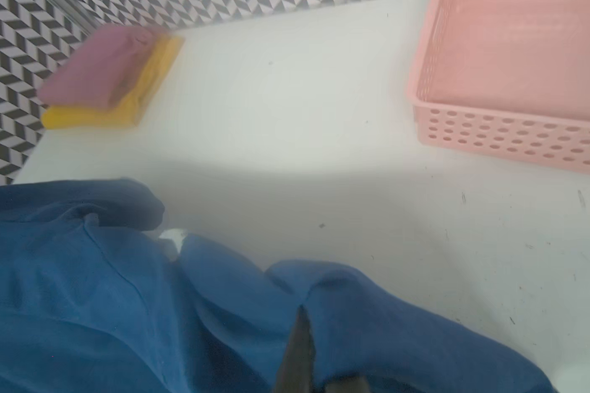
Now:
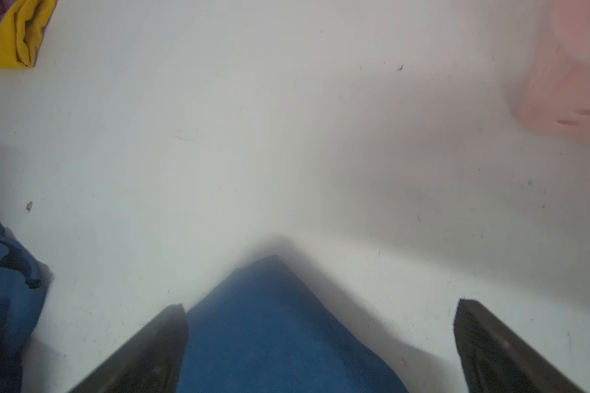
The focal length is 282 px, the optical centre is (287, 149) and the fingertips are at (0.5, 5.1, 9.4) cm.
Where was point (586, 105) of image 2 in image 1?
[429, 125]
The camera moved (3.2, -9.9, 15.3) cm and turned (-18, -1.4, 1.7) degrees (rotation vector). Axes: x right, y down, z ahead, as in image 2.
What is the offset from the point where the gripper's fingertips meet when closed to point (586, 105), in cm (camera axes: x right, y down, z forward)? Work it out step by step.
Match in image 1: (429, 125)
Lens distortion: small
With the camera's turn undone = (429, 125) rotated by (18, 1.4, -1.7) degrees = (448, 24)
Disparity in x = 448 - 586 = -138 px
Pixels from centre = 448 - 287 = 161 px
Depth = (focal length × move right - pixels from centre × move ahead) / disparity = (282 × 3.2 - 161 × 15.3) / (-138) = (902.4 - 2463.3) / (-138) = -1560.9 / (-138) = 11.3 cm
Right of the camera = (x - centre x) × depth / focal length = (586 - 287) × 11.3 / 282 = 12.0 cm
Down from the camera = (y - centre y) × depth / focal length = (105 - 149) × 11.3 / 282 = -1.8 cm
Offset = (right, down, depth) - fingertips = (12.0, -1.8, 11.3) - (0.5, 5.1, 9.4) = (11.5, -6.9, 1.9) cm
Is that point where the fingertips would close? no
